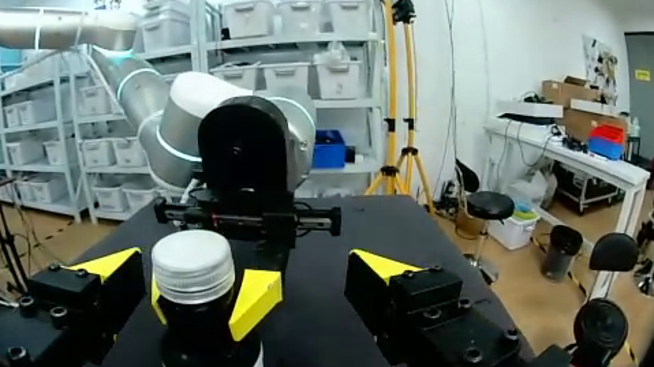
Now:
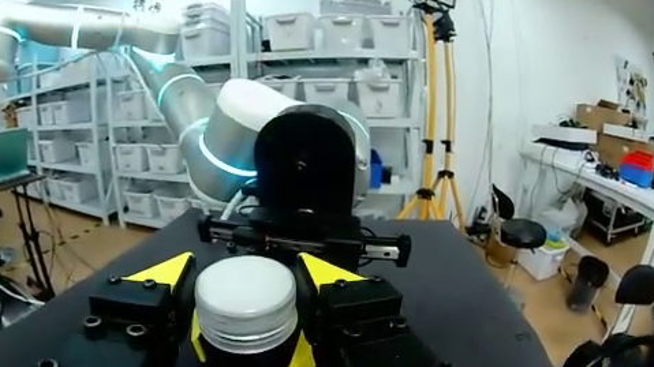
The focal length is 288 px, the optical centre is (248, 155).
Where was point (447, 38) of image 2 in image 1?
[406, 20]
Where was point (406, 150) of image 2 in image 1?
[369, 130]
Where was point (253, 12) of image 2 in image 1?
[212, 1]
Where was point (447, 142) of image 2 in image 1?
[409, 120]
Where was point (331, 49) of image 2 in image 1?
[290, 34]
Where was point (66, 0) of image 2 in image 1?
[29, 0]
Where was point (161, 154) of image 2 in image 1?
[127, 147]
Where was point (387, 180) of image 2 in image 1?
[351, 160]
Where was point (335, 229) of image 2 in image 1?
[271, 205]
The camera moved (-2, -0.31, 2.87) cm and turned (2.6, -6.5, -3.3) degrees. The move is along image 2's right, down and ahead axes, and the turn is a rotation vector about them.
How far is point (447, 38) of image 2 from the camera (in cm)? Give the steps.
Same point in image 1: (406, 20)
Lens distortion: too large to triangulate
Depth by eye ≈ 142.8 cm
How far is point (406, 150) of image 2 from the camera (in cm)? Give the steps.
Same point in image 1: (369, 130)
Lens distortion: too large to triangulate
Depth by eye ≈ 198.7 cm
